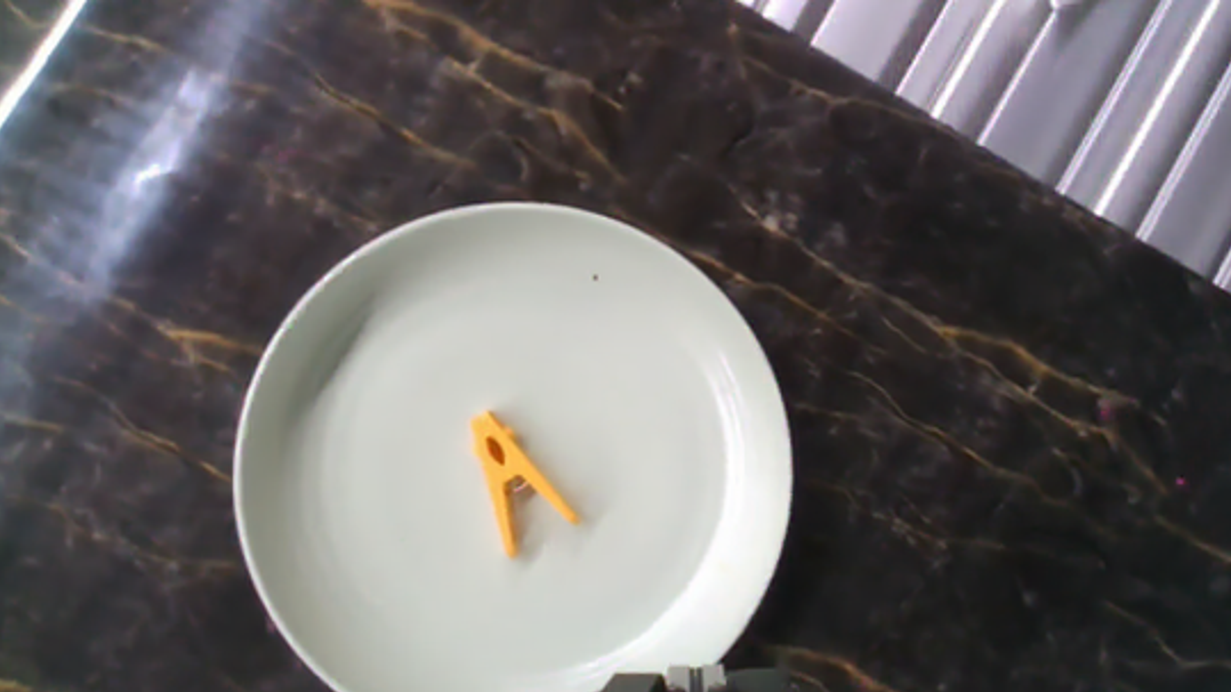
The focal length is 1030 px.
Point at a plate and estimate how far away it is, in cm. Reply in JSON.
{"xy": [517, 311], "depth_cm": 39.6}
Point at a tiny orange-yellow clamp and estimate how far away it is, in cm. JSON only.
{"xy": [508, 464], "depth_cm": 38.6}
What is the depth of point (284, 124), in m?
0.39
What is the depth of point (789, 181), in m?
0.41
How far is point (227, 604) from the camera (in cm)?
38.8
